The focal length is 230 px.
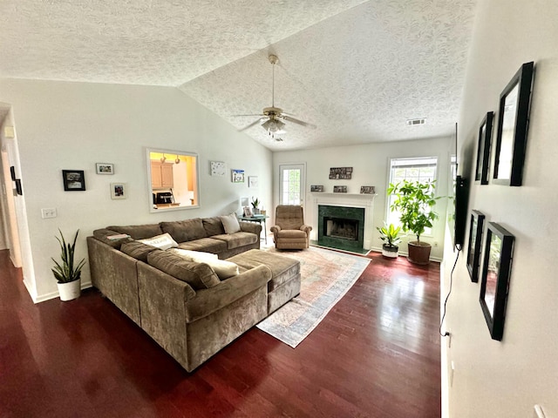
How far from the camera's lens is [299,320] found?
8.55ft

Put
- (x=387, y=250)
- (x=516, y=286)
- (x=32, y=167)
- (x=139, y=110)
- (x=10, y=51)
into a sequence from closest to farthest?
(x=516, y=286)
(x=10, y=51)
(x=32, y=167)
(x=139, y=110)
(x=387, y=250)

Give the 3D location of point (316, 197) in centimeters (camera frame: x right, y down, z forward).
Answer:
(94, -30, 594)

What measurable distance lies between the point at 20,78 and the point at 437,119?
18.4 ft

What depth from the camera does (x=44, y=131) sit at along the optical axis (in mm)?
2924

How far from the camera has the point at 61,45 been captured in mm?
2055

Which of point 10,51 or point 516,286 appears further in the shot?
point 10,51

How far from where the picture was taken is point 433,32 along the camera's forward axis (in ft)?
7.13

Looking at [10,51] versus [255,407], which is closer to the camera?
[255,407]

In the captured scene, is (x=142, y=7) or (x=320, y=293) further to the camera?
(x=320, y=293)

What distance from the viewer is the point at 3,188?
4.29 m

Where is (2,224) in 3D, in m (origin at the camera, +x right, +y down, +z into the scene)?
(-5.73, 0.32, 4.84)

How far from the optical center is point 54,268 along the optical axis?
10.2 ft

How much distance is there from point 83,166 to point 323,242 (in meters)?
4.79

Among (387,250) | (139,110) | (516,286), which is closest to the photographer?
(516,286)

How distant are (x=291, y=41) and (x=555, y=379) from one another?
10.0 ft

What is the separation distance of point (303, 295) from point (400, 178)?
334 cm

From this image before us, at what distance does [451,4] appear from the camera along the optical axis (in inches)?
74.8

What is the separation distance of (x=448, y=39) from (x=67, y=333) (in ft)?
15.6

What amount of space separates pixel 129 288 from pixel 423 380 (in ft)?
9.15

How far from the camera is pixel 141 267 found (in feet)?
7.02

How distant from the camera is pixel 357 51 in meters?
2.56

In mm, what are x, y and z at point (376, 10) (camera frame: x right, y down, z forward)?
(856, -1754, 2059)
